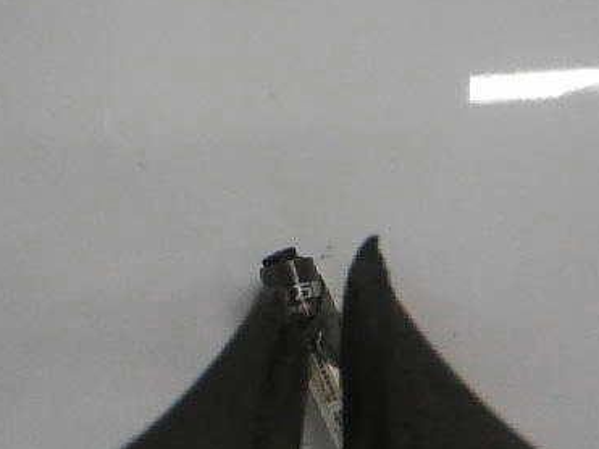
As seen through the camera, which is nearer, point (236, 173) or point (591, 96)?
point (591, 96)

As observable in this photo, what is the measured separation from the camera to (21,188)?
0.302 metres

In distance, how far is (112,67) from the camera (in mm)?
291

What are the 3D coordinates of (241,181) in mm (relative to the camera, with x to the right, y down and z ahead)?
(-21, -16, 291)

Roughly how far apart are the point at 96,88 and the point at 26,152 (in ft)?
0.119

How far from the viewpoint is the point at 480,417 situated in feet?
0.277

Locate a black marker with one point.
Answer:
(296, 283)

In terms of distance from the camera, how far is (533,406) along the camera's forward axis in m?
0.290

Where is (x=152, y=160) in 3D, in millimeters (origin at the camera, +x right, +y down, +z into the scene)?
(-54, -24, 294)

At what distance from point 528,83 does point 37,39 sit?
0.179m

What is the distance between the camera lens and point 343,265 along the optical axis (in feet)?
0.958

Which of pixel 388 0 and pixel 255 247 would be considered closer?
pixel 388 0

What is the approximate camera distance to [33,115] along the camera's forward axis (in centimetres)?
29.7

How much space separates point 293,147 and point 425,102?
0.166ft

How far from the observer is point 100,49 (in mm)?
290

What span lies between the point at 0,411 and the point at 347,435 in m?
0.242

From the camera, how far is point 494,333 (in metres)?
0.288
